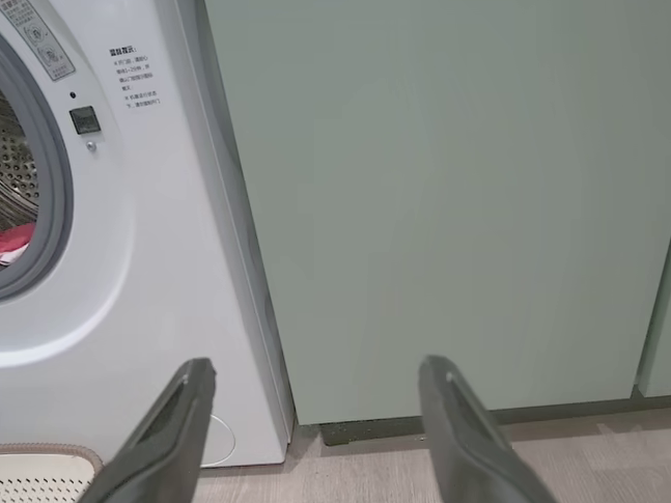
Query: Please report the distance between the lens and point [417, 63]. I need it in cm. Return JSON.
Result: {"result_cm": 46.8}
Query: Depth comparison between point [222, 301] and point [562, 34]: which is farther? Return JSON.
Result: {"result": "point [222, 301]"}
Query: How far does the camera sit from point [643, 498]? I need it in cm. Return JSON.
Result: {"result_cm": 59.5}
